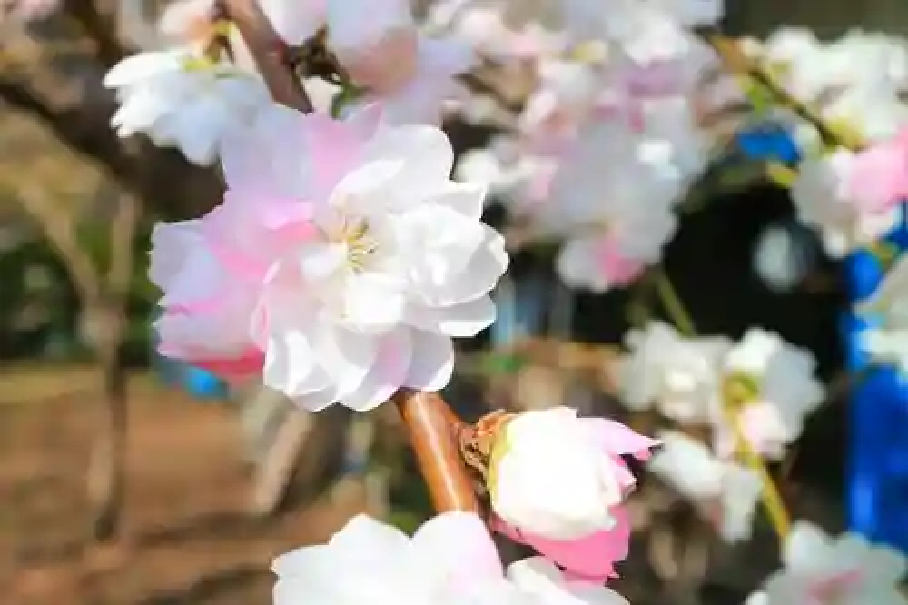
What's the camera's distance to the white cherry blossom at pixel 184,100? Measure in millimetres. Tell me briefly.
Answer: Looks like 365 millimetres.
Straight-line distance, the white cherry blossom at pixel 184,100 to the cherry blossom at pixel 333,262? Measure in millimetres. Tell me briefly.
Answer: Close to 52 millimetres.
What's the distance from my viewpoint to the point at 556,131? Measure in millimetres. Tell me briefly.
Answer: I'd estimate 540 millimetres.
